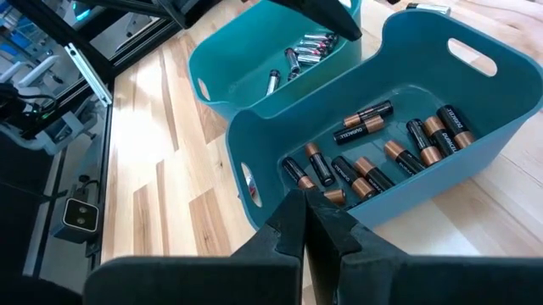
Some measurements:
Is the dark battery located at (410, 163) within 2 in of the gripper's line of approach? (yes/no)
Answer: No.
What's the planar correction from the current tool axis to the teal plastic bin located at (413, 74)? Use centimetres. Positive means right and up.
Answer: (12.7, 3.4)
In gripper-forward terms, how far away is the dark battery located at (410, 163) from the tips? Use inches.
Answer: 4.6
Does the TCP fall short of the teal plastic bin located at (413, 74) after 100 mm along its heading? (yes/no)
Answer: Yes.
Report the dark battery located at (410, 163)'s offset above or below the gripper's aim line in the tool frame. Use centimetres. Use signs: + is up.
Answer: -3.3
